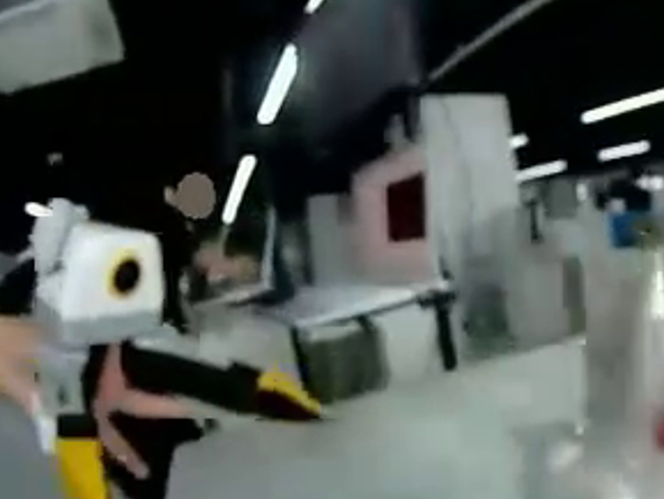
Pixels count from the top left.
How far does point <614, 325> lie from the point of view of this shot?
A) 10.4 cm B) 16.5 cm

B

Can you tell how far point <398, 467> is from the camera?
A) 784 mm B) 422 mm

B

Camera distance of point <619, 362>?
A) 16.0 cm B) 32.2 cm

A

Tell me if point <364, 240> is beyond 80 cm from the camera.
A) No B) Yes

B

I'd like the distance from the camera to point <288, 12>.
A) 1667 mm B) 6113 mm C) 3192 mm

C

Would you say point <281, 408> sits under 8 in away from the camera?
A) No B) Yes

A

